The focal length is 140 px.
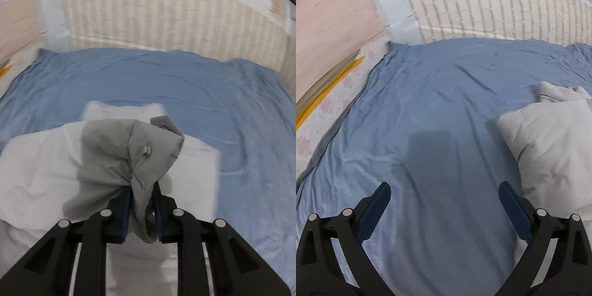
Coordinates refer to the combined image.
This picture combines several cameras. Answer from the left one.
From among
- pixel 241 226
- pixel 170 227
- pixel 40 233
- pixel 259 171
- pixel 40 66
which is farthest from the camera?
pixel 40 66

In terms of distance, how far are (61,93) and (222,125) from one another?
61.3 cm

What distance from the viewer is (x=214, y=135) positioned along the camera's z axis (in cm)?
36.8

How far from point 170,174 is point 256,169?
0.283 meters

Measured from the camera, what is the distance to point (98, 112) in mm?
306

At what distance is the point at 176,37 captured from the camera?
760 mm

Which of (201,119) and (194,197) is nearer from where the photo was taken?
(194,197)

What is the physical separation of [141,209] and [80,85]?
0.581 metres

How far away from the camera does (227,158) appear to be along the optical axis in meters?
0.324

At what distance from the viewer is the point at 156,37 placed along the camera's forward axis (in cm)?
78.1

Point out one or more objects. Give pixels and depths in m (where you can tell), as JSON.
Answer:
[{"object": "blue sheet", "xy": [186, 79], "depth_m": 0.553}, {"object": "pale grey garment", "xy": [131, 148]}]

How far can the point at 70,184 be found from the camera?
15.3 centimetres

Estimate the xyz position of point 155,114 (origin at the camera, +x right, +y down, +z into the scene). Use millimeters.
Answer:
(17, -81, 326)

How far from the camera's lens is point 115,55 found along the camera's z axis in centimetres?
71.3

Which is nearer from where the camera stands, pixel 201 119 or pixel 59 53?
pixel 201 119

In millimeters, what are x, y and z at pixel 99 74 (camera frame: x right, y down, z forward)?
(-224, -346, 560)

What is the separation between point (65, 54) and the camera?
783 millimetres

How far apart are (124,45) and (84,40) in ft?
1.145
